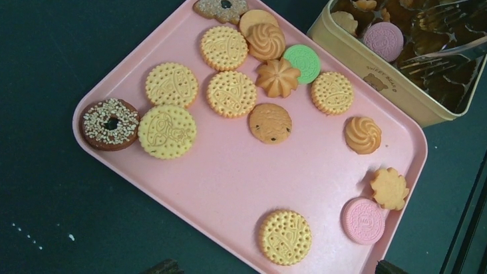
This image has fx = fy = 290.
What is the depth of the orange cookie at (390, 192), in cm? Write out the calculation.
Actual span ≈ 4.2 cm
Opposite edges: (385, 169), (394, 210)
Apparent span = √((394 − 385)² + (210 − 169)²) = 42 px
Distance from the camera = focal length × actual span / apparent span = 290 × 4.2 / 42 = 29.0 cm
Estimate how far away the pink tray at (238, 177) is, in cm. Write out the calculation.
Actual span ≈ 30.8 cm
Opposite edges: (135, 48), (394, 231)
Apparent span = √((394 − 135)² + (231 − 48)²) = 317 px
Distance from the camera = focal length × actual span / apparent span = 290 × 30.8 / 317 = 28.2 cm
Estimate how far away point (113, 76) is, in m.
0.254
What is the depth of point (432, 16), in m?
0.330
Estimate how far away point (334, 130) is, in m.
0.311
